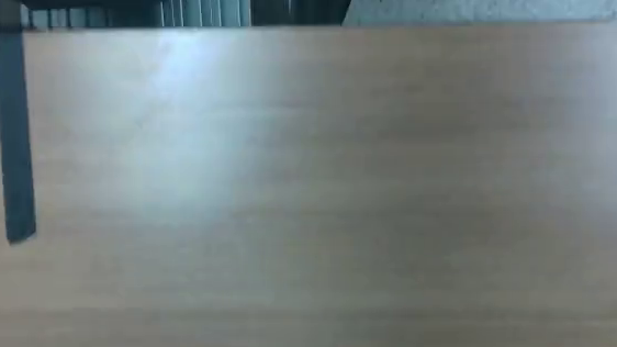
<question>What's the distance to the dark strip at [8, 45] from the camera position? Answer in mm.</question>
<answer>512 millimeters</answer>
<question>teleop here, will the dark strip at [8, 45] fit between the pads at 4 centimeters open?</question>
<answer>Yes</answer>
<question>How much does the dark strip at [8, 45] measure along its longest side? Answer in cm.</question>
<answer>16 centimeters</answer>
